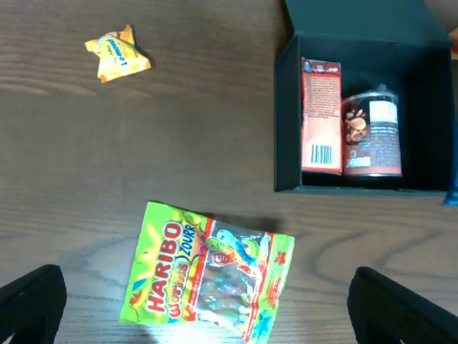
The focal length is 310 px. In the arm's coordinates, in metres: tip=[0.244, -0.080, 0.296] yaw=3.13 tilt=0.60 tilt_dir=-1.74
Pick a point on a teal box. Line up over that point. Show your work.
Teal box: pixel (381, 36)
Going straight down, the gripper lands at: (178, 232)
Error right in the picture ~ 0.235 m
Error up in the picture ~ 0.236 m
Picture right, in the arm's axes = (cos(yaw), sin(yaw)) = (cos(3.13), sin(3.13)) = (-1.000, 0.012)
Picture up, in the arm's axes = (-sin(yaw), cos(yaw)) = (-0.012, -1.000)
Move = error right * picture right + error up * picture up = 0.235 * (-1.000, 0.012) + 0.236 * (-0.012, -1.000) = (-0.238, -0.233) m
New position = tip + move = (0.244, -0.080) + (-0.238, -0.233) = (0.006, -0.313) m
Distance to move = sqrt((-0.238)**2 + (-0.233)**2) = 0.333 m
Lined up before the move (within 0.02 m)? 0.333 >= 0.02, so no
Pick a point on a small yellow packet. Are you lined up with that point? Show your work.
Small yellow packet: pixel (124, 61)
Going straight down, the gripper lands at: (178, 232)
Error right in the picture ~ -0.072 m
Error up in the picture ~ 0.207 m
Picture right, in the arm's axes = (cos(yaw), sin(yaw)) = (cos(3.13), sin(3.13)) = (-1.000, 0.012)
Picture up, in the arm's axes = (-sin(yaw), cos(yaw)) = (-0.012, -1.000)
Move = error right * picture right + error up * picture up = -0.072 * (-1.000, 0.012) + 0.207 * (-0.012, -1.000) = (0.070, -0.208) m
New position = tip + move = (0.244, -0.080) + (0.070, -0.208) = (0.314, -0.288) m
Distance to move = sqrt(0.070**2 + (-0.208)**2) = 0.219 m
Lined up (within 0.02 m)? 0.219 >= 0.02, so no
